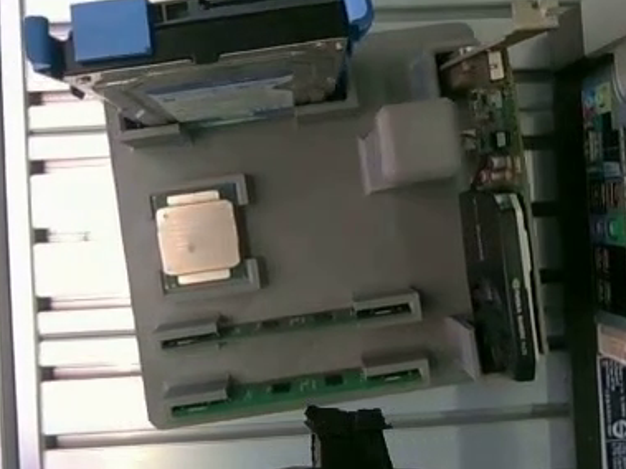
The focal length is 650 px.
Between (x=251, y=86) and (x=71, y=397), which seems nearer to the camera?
(x=251, y=86)

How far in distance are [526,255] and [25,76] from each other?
11.65 inches

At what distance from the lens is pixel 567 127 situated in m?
0.368

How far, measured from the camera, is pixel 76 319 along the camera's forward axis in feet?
1.247

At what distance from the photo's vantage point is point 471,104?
0.338 metres

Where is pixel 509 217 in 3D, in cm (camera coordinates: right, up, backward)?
(9.1, 0.8, -30.2)

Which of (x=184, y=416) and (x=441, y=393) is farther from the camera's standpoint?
(x=441, y=393)

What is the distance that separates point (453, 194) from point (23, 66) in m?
0.262

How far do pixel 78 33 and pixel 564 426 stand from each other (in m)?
0.338

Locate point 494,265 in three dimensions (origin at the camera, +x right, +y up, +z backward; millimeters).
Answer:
(88, -14, -316)

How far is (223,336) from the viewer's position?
1.176ft

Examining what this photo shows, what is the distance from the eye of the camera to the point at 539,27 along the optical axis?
25.6cm

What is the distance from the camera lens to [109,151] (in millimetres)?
372

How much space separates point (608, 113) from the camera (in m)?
0.336

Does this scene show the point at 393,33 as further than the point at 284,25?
Yes

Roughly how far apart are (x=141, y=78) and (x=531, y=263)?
0.193 m

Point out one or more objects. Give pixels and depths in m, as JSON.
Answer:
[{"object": "upright card", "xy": [496, 284], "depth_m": 0.317}, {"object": "silvery processor", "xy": [199, 235], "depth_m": 0.359}]

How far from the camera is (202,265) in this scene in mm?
360
